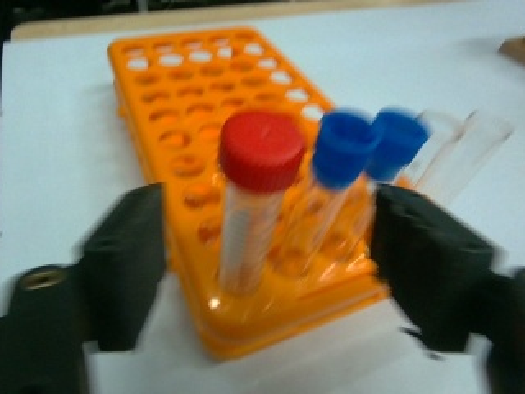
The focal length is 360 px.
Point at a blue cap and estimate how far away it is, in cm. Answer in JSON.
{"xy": [396, 125], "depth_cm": 10.7}
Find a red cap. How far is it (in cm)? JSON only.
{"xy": [261, 146], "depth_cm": 8.8}
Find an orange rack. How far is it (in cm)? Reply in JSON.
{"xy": [199, 76], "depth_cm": 24.4}
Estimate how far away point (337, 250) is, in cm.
14.3
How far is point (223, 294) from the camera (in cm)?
13.6
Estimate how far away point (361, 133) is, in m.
0.097
